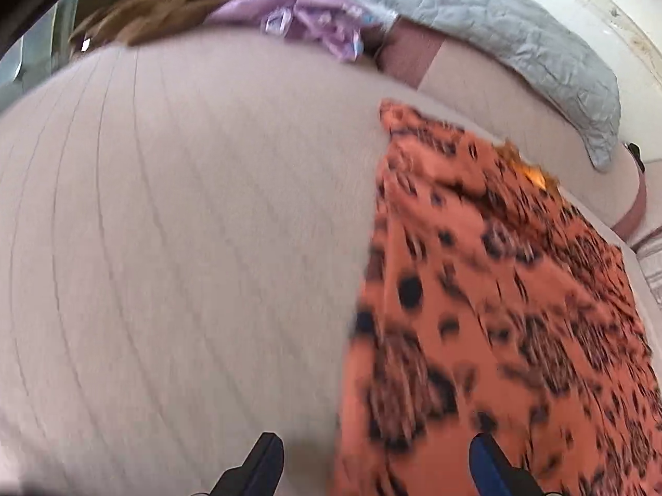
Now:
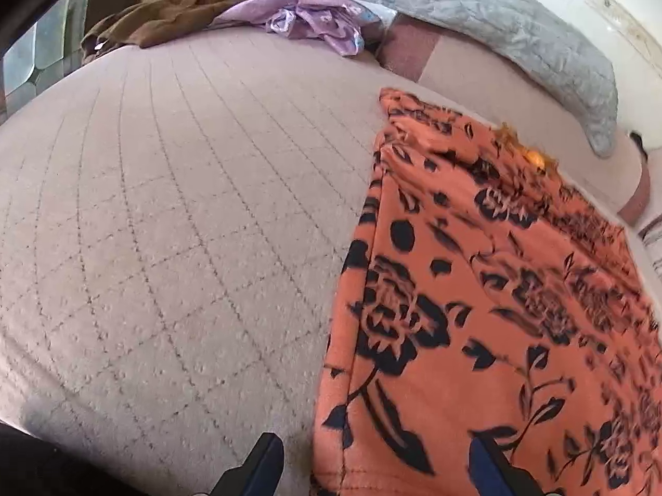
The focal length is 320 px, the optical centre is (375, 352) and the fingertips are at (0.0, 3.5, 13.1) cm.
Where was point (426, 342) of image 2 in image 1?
[433, 411]
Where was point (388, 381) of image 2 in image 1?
[399, 468]
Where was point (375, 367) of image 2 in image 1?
[387, 455]
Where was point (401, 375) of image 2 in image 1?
[412, 460]
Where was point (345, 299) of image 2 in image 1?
[353, 373]
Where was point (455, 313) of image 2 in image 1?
[461, 374]
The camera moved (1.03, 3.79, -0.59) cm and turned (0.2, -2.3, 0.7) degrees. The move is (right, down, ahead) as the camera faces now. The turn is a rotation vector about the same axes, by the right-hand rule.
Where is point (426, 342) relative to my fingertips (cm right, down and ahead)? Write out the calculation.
Same point in image 1: (433, 411)
Lens distortion: small
With the camera's turn undone = (433, 411) rotated by (-0.2, 2.3, -0.7) degrees = (447, 412)
Parallax in y = 412 - 342 = 70 px
Pixels from centre = 412 - 352 = 60 px
Depth = (focal length * move down - pixels from centre * move ahead) / parallax = (320 * 3.79 - 60 * (-0.59)) / 70 = (1212.8 - (-35.4)) / 70 = 1248.2 / 70 = 17.8 cm
Right of the camera = (x - centre x) * depth / focal length = (426 - 375) * 17.8 / 320 = 2.8 cm
Down from the camera = (y - centre y) * depth / focal length = (342 - 352) * 17.8 / 320 = -0.6 cm
Offset = (right, down, depth) - fingertips = (2.8, -0.6, 17.8) - (0.0, 3.5, 13.1) = (2.8, -4.1, 4.7) cm
Between the fingers? no
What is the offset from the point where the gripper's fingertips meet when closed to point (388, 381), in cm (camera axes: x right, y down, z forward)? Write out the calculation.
Same point in image 1: (399, 468)
Lens distortion: small
With the camera's turn undone = (399, 468) rotated by (-0.2, 2.3, -0.7) degrees = (413, 469)
Parallax in y = 469 - 381 = 88 px
Pixels from centre = 469 - 352 = 117 px
Depth = (focal length * move down - pixels from centre * move ahead) / parallax = (320 * 3.79 - 117 * (-0.59)) / 88 = (1212.8 - (-69.03)) / 88 = 1281.83 / 88 = 14.6 cm
Right of the camera = (x - centre x) * depth / focal length = (388 - 375) * 14.6 / 320 = 0.6 cm
Down from the camera = (y - centre y) * depth / focal length = (381 - 352) * 14.6 / 320 = 1.3 cm
Offset = (right, down, depth) - fingertips = (0.6, 1.3, 14.6) - (0.0, 3.5, 13.1) = (0.6, -2.2, 1.5) cm
Between the fingers? no
